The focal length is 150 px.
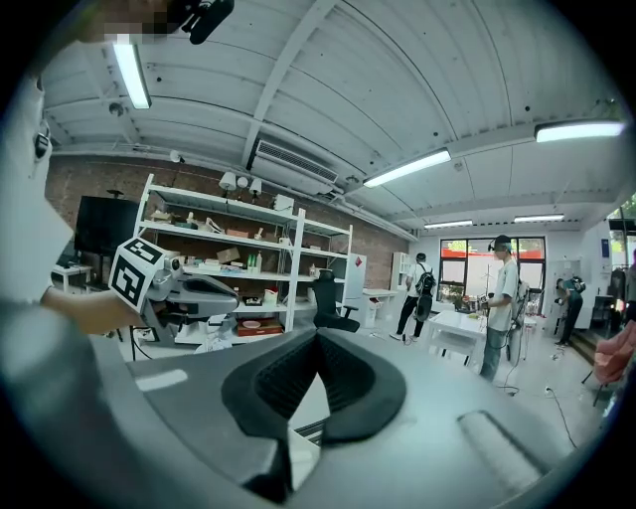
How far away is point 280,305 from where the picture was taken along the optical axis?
2.02m

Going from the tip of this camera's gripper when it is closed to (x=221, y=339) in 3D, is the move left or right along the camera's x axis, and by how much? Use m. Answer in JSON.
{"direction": "left", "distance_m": 1.052}

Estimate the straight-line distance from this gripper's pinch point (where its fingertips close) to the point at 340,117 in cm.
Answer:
201.7

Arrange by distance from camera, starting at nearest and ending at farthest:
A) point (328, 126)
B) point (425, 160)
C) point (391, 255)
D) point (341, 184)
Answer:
point (425, 160), point (328, 126), point (341, 184), point (391, 255)

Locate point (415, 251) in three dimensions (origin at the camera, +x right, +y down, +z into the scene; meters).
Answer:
(3.617, -0.137, 5.003)

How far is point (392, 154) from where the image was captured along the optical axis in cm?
175.5

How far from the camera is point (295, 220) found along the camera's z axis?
2045mm

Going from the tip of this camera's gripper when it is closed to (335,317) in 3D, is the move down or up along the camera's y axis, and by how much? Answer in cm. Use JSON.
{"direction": "down", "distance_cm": 70.6}

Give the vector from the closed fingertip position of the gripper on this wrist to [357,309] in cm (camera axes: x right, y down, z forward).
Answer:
(58.0, 76.3, 200.2)

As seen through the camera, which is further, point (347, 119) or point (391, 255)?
point (391, 255)

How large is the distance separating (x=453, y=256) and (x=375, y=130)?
4.89 metres

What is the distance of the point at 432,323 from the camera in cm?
125.4

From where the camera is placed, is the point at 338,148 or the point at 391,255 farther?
the point at 391,255

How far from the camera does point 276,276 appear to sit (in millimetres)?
1919

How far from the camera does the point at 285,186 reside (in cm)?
248.2

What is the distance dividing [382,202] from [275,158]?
2.58 m

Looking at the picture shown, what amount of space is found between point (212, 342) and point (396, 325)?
3545mm

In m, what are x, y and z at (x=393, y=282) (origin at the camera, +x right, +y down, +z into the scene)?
(2.343, 0.887, 4.392)

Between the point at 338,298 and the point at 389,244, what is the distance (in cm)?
273.9

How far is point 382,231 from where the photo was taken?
13.481 feet

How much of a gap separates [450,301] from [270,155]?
621.9 cm

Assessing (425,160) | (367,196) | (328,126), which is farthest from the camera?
(367,196)

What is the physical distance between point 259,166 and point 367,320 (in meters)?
3.49

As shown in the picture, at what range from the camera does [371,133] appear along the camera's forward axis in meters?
1.48

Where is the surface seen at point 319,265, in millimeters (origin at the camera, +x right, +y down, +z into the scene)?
(18, 220, 2911)

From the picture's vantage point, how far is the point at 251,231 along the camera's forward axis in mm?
2248

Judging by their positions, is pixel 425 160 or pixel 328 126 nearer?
pixel 425 160
